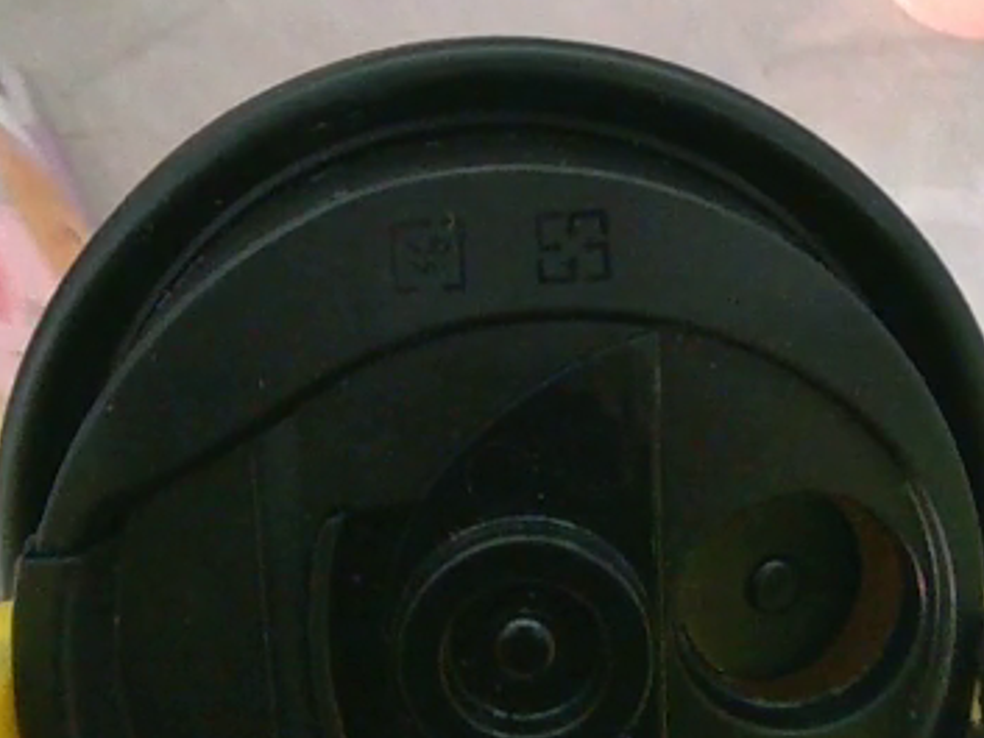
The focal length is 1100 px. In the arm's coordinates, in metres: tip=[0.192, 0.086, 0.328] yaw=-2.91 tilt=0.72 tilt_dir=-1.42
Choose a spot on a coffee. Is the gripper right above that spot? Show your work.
Coffee: at (505, 491)
Where the gripper would land: (509, 655)
Gap right in the picture ≈ -0.001 m
Gap up in the picture ≈ 0.013 m
Picture right, in the arm's axes = (cos(yaw), sin(yaw)) = (cos(-2.91), sin(-2.91)) = (-0.973, -0.230)
Picture up, in the arm's axes = (-sin(yaw), cos(yaw)) = (0.230, -0.973)
Move = gap right × picture right + gap up × picture up = -0.001 × (-0.973, -0.230) + 0.013 × (0.230, -0.973) = (0.004, -0.012) m
Goal = tip + move = (0.192, 0.086) + (0.004, -0.012) = (0.196, 0.074) m
Distance to move = √(0.004² + (-0.012)²) = 0.013 m
Lined up (within 0.02 m)? 0.013 < 0.02, so yes
